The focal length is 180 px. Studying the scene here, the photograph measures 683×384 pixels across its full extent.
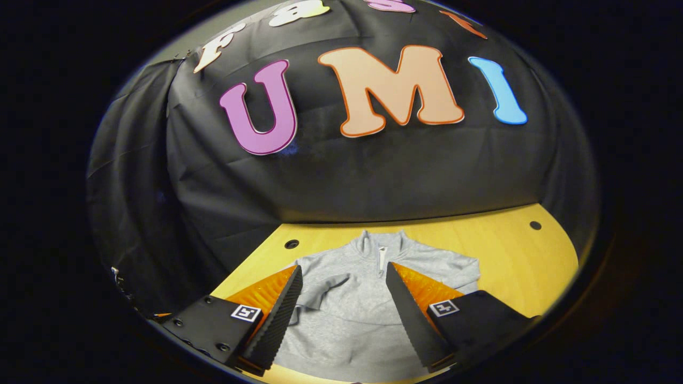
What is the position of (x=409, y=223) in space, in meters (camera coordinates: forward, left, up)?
(0.541, -0.231, -0.121)

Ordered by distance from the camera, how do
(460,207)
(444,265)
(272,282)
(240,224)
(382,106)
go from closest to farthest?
1. (272,282)
2. (444,265)
3. (382,106)
4. (460,207)
5. (240,224)

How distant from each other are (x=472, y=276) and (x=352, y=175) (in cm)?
45.3

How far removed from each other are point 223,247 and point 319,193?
0.718m

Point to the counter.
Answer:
(508, 256)

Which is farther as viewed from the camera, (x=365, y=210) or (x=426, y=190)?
(x=365, y=210)

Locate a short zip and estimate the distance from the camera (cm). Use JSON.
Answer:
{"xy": [381, 258], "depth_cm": 40.2}

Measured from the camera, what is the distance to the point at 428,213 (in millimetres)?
521

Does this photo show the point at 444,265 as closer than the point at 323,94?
Yes

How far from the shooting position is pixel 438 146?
43.0 centimetres

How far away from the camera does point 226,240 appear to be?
0.731 m

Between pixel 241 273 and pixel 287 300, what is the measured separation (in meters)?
0.477

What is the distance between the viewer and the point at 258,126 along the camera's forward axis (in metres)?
0.462

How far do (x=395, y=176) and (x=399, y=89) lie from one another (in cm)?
29.5

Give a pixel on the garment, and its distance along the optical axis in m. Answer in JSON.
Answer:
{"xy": [347, 315], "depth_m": 0.255}

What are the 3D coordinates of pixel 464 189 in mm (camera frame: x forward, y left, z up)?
(453, -397, 13)

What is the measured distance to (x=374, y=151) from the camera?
1.558ft

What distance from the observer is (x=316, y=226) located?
0.645 m

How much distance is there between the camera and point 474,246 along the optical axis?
35.0cm

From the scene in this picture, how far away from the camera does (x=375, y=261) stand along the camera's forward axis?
402mm
